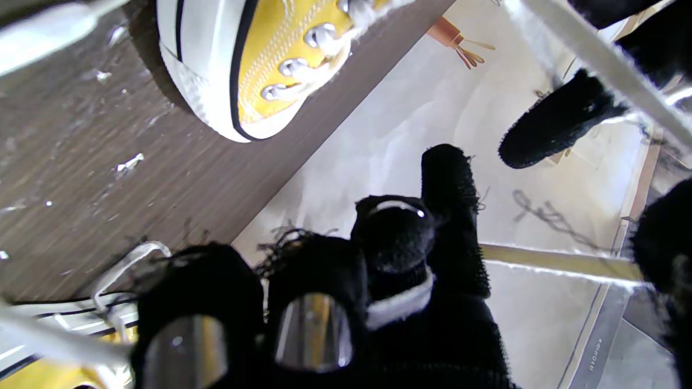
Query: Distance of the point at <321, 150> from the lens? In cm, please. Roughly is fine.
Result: It's 57 centimetres away.
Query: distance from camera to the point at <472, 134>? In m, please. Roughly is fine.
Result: Depth: 0.63 metres.
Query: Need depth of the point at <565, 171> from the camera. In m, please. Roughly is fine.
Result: 0.67 metres from the camera.
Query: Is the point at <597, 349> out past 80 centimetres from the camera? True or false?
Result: false
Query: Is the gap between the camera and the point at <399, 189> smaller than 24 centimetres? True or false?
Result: false
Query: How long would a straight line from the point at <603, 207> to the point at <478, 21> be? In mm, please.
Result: Close to 470 millimetres.
